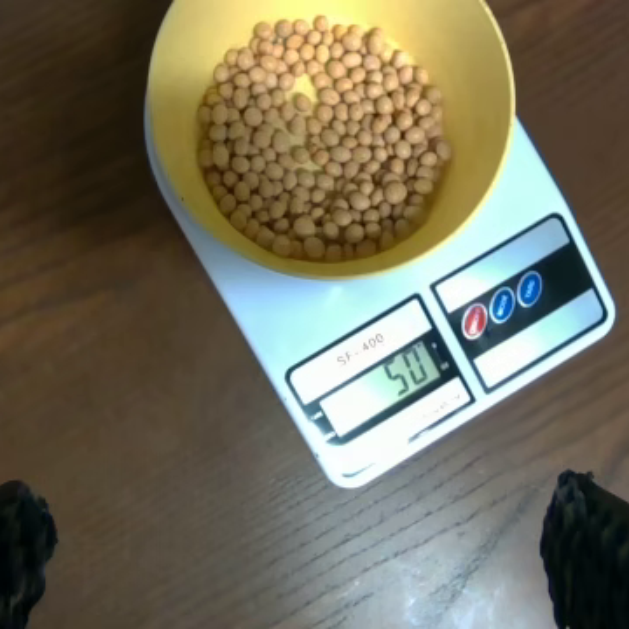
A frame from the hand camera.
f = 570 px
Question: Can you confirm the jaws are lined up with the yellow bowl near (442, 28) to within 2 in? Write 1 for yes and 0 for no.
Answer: 0

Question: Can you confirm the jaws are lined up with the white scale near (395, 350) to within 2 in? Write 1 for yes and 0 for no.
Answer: 0

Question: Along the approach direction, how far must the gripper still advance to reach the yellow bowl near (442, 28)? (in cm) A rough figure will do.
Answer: 17

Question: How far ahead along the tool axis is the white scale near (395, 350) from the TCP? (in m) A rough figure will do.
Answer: 0.14

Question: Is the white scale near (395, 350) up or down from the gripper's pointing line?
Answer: down

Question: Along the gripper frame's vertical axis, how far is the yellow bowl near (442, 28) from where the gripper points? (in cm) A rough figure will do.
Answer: up 8

